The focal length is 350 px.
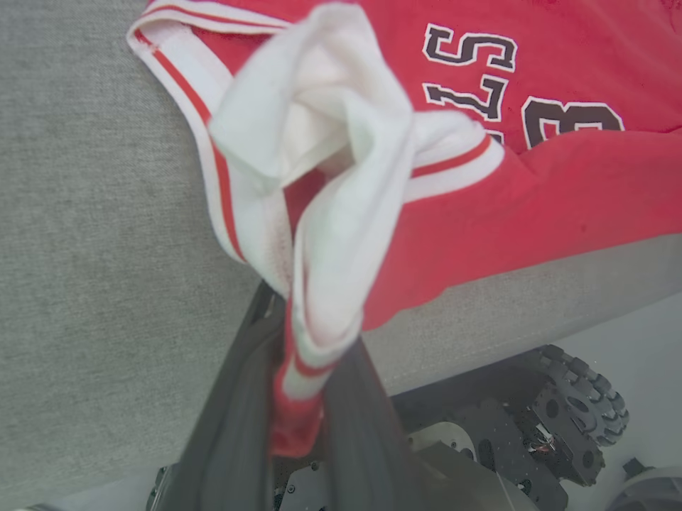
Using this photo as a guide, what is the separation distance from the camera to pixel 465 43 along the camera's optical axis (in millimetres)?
209

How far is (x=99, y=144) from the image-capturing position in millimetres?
142

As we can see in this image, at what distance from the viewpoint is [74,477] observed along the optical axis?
0.138 meters

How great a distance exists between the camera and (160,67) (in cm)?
14.6

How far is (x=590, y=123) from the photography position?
245mm

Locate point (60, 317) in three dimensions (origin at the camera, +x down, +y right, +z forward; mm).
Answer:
(26, -117, 137)

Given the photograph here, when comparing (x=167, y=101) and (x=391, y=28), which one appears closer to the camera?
(x=167, y=101)

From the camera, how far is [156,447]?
151 mm

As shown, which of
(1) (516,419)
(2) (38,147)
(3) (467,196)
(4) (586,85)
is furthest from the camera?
(1) (516,419)

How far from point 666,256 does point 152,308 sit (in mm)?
386

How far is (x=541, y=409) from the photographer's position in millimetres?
438

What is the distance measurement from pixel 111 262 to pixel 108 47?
0.321 feet

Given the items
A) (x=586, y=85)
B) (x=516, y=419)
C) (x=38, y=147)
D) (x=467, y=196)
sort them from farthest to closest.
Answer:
1. (x=516, y=419)
2. (x=586, y=85)
3. (x=467, y=196)
4. (x=38, y=147)

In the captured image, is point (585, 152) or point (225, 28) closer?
point (225, 28)

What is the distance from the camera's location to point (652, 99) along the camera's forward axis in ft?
0.900

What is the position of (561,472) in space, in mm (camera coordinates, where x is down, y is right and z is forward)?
(270, 274, 448)

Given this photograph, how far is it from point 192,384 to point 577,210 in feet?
0.793

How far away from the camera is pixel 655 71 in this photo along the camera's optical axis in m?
0.278

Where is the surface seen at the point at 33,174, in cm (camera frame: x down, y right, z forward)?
(-3.4, -12.8, 13.2)

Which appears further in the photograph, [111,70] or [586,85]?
[586,85]

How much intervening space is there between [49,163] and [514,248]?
0.238 metres

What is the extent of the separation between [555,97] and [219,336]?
0.847 ft

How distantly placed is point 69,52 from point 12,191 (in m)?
0.066
